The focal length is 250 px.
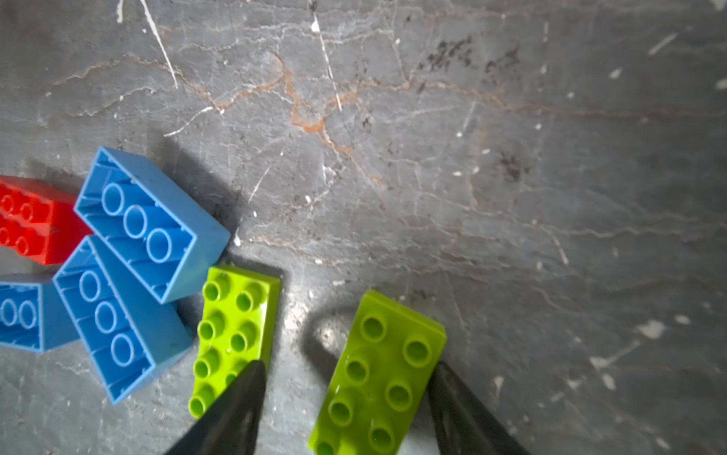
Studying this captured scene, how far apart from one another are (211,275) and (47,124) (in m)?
0.156

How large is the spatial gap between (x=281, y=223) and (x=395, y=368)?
0.233 ft

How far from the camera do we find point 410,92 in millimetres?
98

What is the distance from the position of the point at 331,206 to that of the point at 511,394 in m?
0.093

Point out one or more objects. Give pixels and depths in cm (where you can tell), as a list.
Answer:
- grey tabletop [432, 157]: 9.6 cm
- red brick [31, 220]
- lime green brick [378, 378]: 8.7 cm

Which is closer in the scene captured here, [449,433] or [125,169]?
[449,433]

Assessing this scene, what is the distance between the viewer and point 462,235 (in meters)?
0.093

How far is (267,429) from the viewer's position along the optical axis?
0.080m

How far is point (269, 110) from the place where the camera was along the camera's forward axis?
0.114 metres

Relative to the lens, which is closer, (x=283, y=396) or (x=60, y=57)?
(x=283, y=396)

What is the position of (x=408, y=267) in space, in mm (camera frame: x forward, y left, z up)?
(99, -24, -15)

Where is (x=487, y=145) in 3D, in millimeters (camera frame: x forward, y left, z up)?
(91, -50, 28)

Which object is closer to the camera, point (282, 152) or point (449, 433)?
point (449, 433)

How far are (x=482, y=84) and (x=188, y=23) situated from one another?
0.459 feet

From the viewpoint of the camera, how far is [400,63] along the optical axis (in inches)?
3.88

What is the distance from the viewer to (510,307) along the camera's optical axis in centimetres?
9.0

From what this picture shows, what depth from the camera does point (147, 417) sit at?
0.138 meters

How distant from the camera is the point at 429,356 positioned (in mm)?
82
